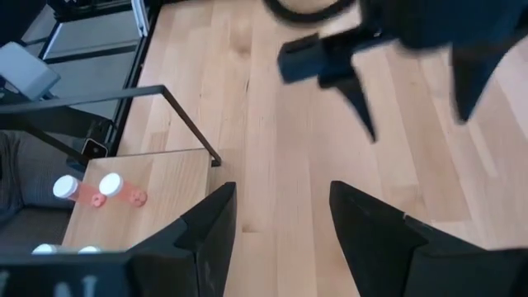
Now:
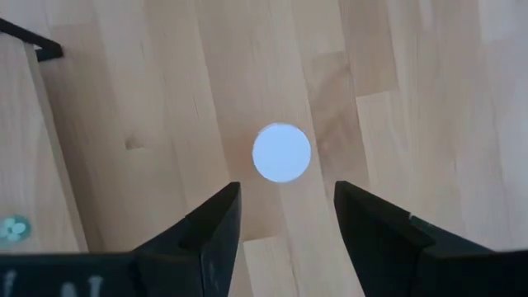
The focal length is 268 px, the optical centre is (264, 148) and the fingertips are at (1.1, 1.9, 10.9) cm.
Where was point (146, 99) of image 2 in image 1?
[264, 199]
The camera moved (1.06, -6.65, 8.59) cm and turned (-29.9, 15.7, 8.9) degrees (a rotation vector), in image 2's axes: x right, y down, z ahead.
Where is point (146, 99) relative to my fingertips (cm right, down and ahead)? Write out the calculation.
Match in image 1: (264, 199)
Lens distortion: small
With the camera's turn undone = (264, 199) rotated by (29.9, -15.7, -8.9) degrees = (183, 60)
Disparity in y = 60 - 99 = -39 px
Pixels from centre = 60 - 148 = -88 px
Depth = (focal length · move down - pixels from centre · move ahead) / disparity = (268 · (-6.65) - (-88) · 8.59) / (-39) = (-1782.2 - (-755.92)) / (-39) = -1026.28 / (-39) = 26.3 cm
Right of the camera = (x - centre x) · depth / focal length = (146 - 264) · 26.3 / 268 = -11.6 cm
Down from the camera = (y - centre y) · depth / focal length = (99 - 148) · 26.3 / 268 = -4.8 cm
Offset = (right, down, depth) - fingertips = (-11.6, -4.8, 26.3) - (1.1, 1.9, 10.9) = (-12.7, -6.7, 15.4) cm
Is that point where the fingertips would close? no
